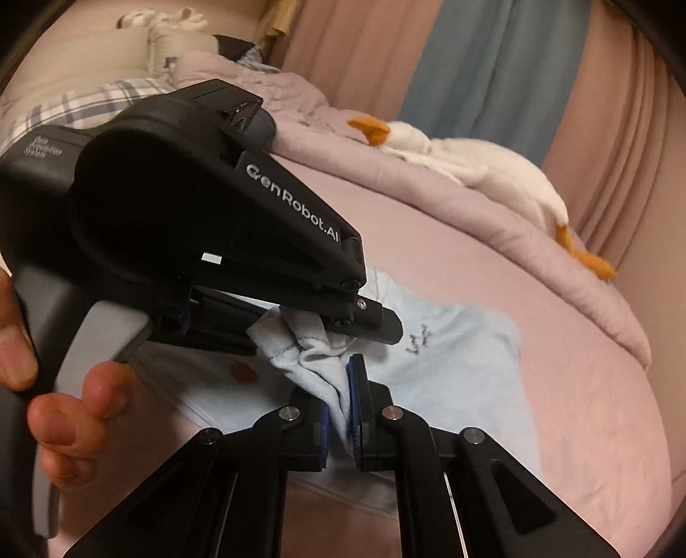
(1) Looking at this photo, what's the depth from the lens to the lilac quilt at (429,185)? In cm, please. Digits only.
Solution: 43.8
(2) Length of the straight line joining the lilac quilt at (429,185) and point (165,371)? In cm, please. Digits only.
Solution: 47.6
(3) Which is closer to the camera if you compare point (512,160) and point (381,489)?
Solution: point (381,489)
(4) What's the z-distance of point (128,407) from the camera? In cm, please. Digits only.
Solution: 9.2
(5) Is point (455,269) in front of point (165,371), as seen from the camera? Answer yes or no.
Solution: No
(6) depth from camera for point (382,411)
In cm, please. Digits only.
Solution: 8.2
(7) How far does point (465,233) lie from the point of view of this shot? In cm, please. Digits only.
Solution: 44.9
